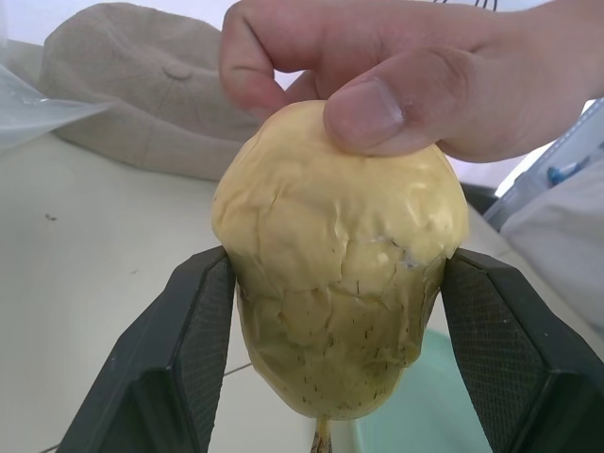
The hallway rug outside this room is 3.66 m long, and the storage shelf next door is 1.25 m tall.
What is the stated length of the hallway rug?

3.66 m

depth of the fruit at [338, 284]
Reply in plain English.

Roughly 8.2cm from the viewpoint.

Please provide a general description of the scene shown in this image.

A hand reaches in from the top and holds a yellow, lumpy object with a creased surface between two dark gripper fingers. Behind it is a pale surface with a beige fabric item bearing a button, some clear plastic, and a light green flat item.

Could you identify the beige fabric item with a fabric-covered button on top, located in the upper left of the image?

It appears to be a beige cap.

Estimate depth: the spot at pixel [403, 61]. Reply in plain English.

Looks like 8.2cm.

